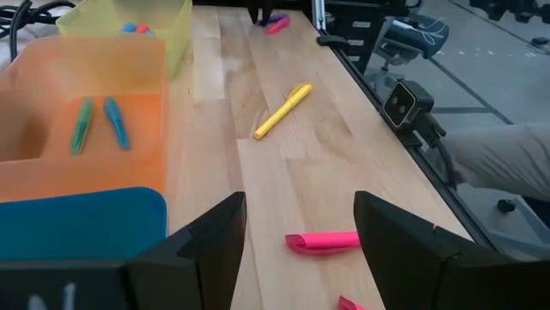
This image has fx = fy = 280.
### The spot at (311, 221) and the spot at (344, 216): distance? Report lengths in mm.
31mm.

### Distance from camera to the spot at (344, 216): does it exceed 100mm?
Yes.

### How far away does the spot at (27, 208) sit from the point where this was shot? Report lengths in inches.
6.1in.

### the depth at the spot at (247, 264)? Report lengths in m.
0.208m.

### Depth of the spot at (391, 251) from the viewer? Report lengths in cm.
7.9cm.

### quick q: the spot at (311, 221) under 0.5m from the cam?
Yes.

